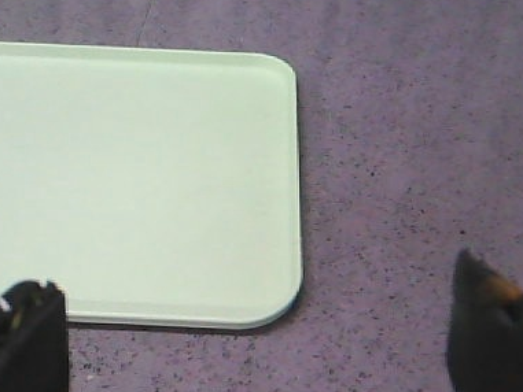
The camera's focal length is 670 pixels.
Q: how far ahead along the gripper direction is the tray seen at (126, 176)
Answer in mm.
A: The fingertips would come level with the tray seen at (126, 176) after a forward move of 307 mm.
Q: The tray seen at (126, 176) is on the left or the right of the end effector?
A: To line up with the tray seen at (126, 176), the gripper must shift left.
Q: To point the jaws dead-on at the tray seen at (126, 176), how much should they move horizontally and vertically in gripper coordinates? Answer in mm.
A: The in-plane displacement from the gripper axis to the tray seen at (126, 176) amounts to 79 mm left and 107 mm down.
